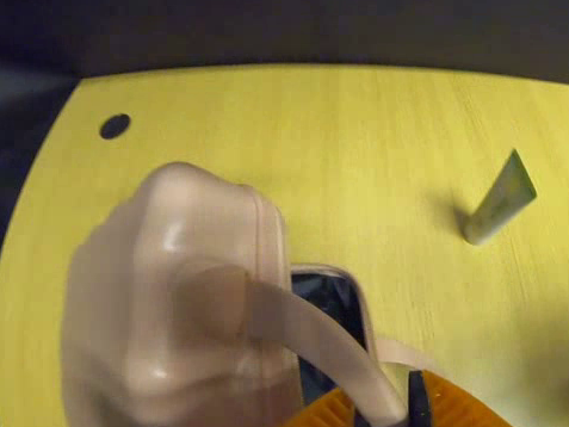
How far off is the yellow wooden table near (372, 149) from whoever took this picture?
43.3 centimeters.
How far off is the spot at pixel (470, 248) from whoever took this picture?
36.1 centimeters.
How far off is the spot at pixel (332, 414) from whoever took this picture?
10.5 centimeters.
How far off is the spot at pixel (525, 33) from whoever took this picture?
39.5 centimeters.
